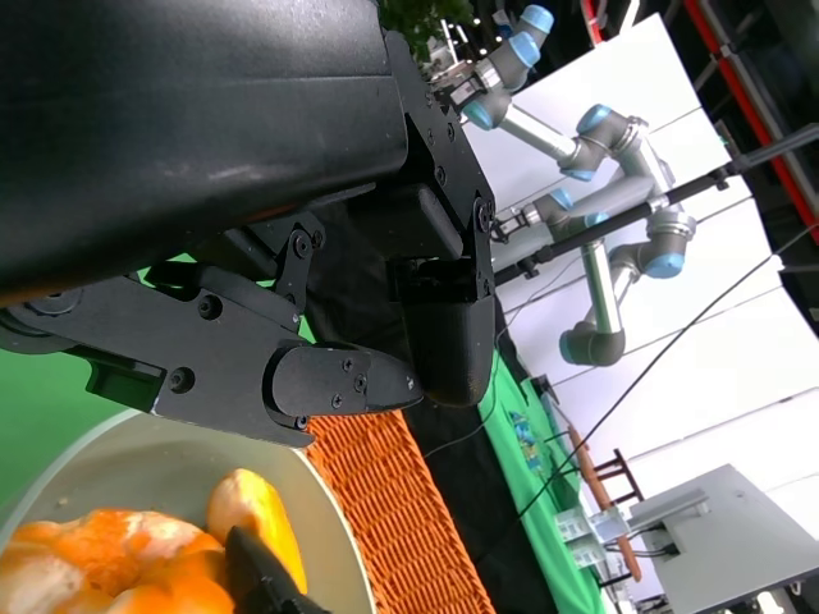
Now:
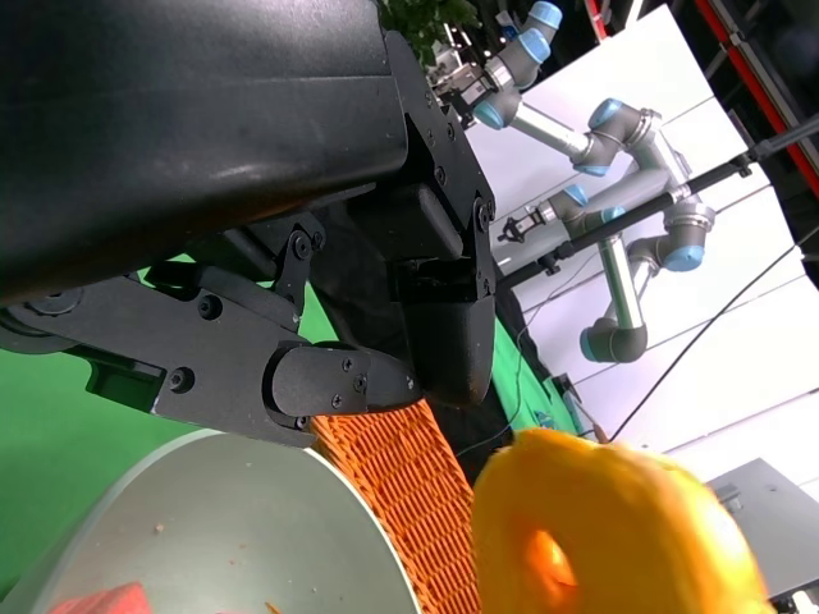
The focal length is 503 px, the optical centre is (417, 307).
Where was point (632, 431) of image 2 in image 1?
[604, 434]
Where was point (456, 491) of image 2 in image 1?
[421, 490]
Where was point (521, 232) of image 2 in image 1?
[505, 233]
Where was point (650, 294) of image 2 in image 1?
[630, 300]
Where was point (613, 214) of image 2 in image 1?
[596, 219]
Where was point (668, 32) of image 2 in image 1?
[658, 43]
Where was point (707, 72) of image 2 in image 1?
[696, 83]
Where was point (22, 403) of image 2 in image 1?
out of view
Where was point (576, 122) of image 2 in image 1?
[565, 126]
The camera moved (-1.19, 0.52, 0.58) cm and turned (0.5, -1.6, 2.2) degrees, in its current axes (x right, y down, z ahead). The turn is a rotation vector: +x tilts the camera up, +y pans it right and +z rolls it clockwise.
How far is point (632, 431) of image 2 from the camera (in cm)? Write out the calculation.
Same point in image 1: (604, 434)
Lens distortion: small
Without the rotation = (604, 434) rotated by (-0.5, 1.6, -2.2) degrees = (626, 432)
Shift in x = 626 − 632 = -6 px, too small to triangulate
Estimated depth ≈ 201.2 cm
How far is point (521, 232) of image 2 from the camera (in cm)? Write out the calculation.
Same point in image 1: (505, 233)
Lens distortion: small
Without the rotation = (505, 233) rotated by (-0.5, 1.6, -2.2) degrees = (517, 233)
Shift in x = 517 − 521 = -4 px, too small to triangulate
Estimated depth ≈ 153.3 cm
